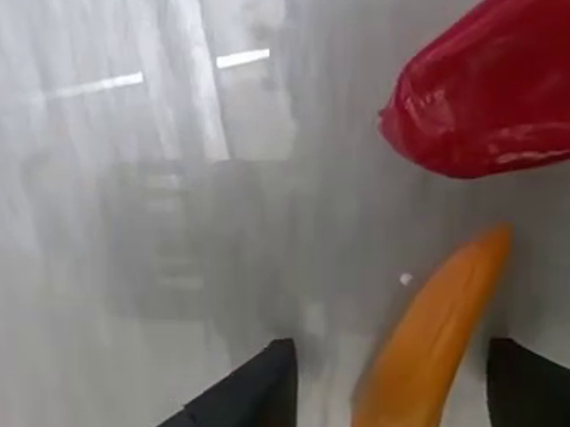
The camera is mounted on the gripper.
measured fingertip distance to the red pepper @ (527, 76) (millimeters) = 63
